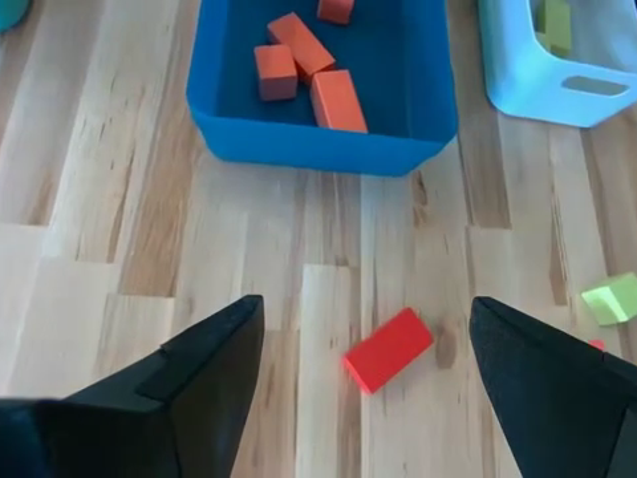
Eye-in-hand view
The distance between the lens and the spot at pixel x=336, y=124 is 33.0 cm.
A straight line from the spot at pixel x=171, y=24 to the spot at pixel x=134, y=402 would be 38.9 cm long.
The distance between the lens and the spot at pixel x=435, y=159 is 36.9 cm.
The estimated depth of the spot at pixel x=305, y=385 from the camera is 29.4 cm.
